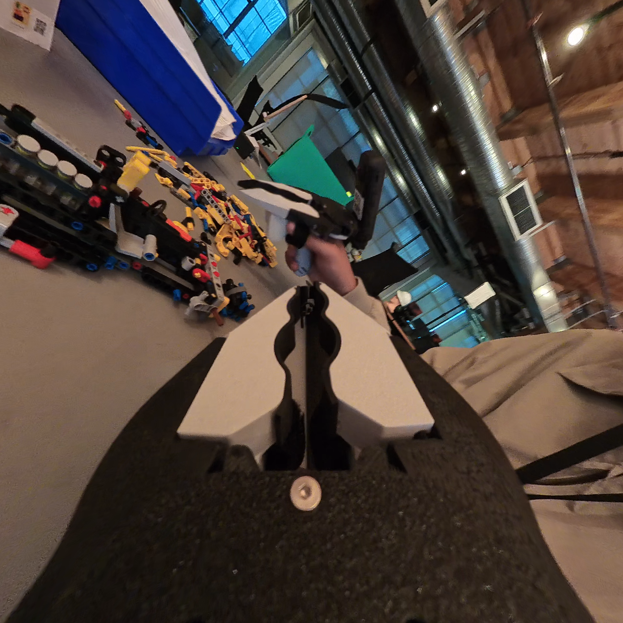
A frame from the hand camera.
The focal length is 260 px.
From this vantage point, how far off is the spot at pixel [279, 252]? Close to 22.9 in.
The spot at pixel [10, 610] and the grey table at pixel [67, 371]: which is further from the camera? It would be the grey table at pixel [67, 371].
Tell me how far it is between the spot at pixel [563, 2] and the grey table at pixel [67, 371]. About 161.8 in.
